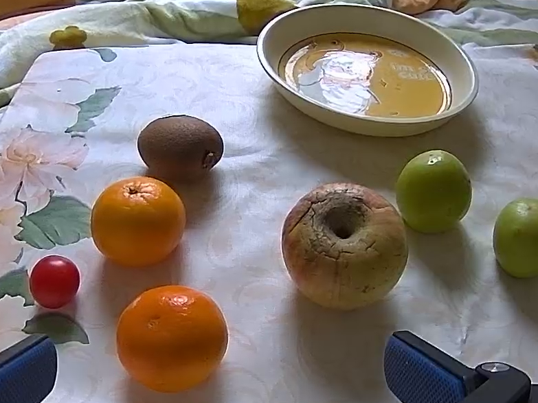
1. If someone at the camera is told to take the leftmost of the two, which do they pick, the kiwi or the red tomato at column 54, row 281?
The red tomato.
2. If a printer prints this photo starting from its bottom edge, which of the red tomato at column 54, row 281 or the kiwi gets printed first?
The red tomato.
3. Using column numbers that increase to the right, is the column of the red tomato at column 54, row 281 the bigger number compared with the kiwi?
No.
